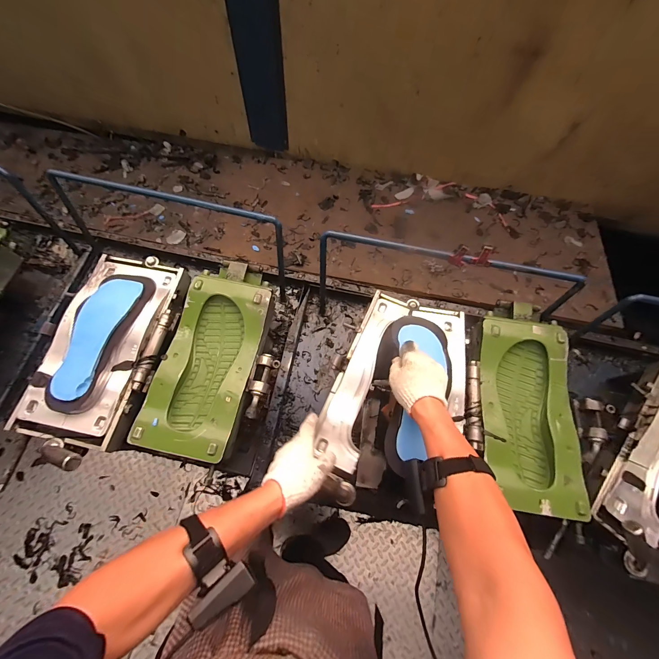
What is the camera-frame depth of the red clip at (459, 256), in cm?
56.8
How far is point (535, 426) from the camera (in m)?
0.54
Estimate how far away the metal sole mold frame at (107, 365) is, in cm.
60.6
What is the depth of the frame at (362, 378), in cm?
58.5
